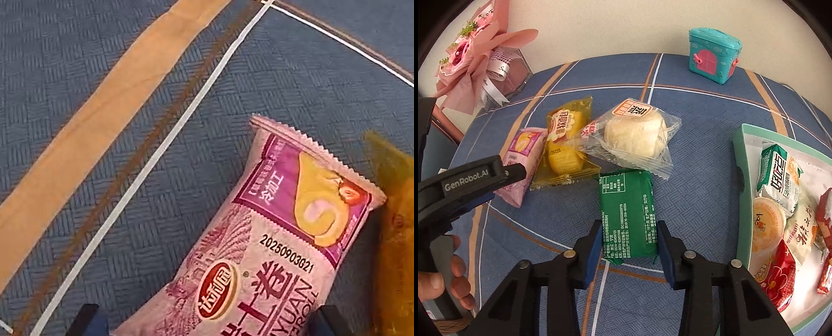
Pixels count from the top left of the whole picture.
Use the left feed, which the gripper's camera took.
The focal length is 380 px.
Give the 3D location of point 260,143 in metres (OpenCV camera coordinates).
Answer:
(0.019, -0.009, 0.135)

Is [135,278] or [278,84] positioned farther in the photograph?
[278,84]

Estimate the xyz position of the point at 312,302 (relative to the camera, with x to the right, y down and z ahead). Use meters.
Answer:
(0.034, 0.043, 0.113)

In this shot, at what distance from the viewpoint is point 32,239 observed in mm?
137

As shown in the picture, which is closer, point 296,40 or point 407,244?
point 407,244

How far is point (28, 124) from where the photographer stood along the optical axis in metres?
0.160

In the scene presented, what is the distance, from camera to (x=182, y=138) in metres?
0.166

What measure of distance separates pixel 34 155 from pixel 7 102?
0.036 m

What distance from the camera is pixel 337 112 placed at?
0.186 meters

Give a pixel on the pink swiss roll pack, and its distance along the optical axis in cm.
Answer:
[258, 277], 11.2 cm

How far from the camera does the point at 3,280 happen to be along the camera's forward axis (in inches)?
5.01

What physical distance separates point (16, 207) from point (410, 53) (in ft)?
0.818

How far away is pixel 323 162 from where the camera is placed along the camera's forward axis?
0.133m

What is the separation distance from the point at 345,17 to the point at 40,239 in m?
0.223

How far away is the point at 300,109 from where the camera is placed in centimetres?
18.3

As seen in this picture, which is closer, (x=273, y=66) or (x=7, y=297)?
(x=7, y=297)

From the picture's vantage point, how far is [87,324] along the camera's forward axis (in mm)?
91
